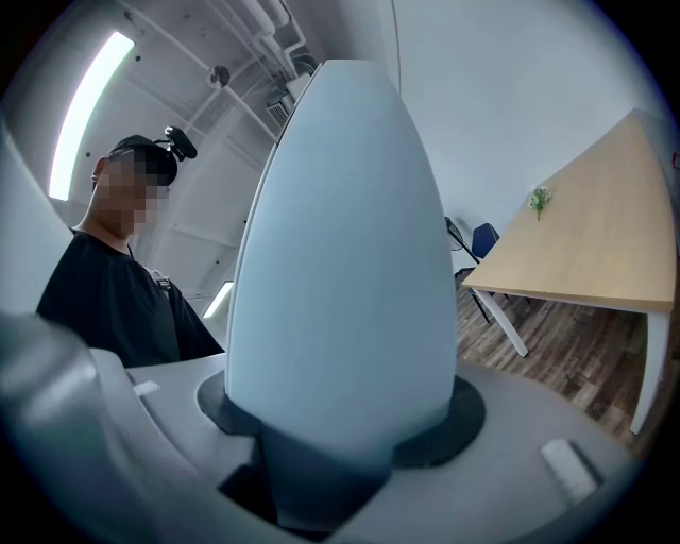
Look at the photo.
### Depth order question: does the spot at (251, 164) come after the spot at (463, 186) going away from the camera? Answer yes or no.
Yes.

### Depth order question: does the spot at (197, 245) come after the spot at (217, 266) going away from the camera? Answer yes or no.
No.

### Depth order question: does the spot at (298, 269) come after the spot at (234, 255) going away from the camera? Answer yes or no.
No.

### What's the z-distance of the spot at (485, 325) from the camera? Answer in centimetres. Digits only.
146

### How far off is the spot at (485, 325) from the spot at (463, 186)? Answer in centimetres. Digits only.
168

